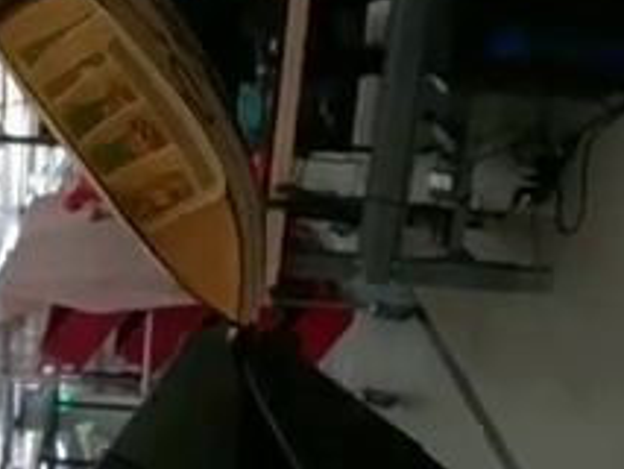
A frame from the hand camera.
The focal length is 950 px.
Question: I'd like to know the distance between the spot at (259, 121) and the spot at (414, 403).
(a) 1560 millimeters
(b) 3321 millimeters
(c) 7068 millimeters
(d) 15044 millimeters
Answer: (a) 1560 millimeters

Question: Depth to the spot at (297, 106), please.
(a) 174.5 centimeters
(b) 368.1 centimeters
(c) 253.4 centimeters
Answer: (c) 253.4 centimeters

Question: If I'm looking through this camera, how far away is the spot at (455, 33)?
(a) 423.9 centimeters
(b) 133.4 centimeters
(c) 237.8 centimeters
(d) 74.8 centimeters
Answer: (c) 237.8 centimeters

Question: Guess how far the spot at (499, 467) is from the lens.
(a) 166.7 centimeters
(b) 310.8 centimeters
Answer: (b) 310.8 centimeters

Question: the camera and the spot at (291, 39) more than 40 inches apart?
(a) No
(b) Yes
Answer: (b) Yes

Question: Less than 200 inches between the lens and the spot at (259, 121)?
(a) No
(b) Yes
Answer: (b) Yes

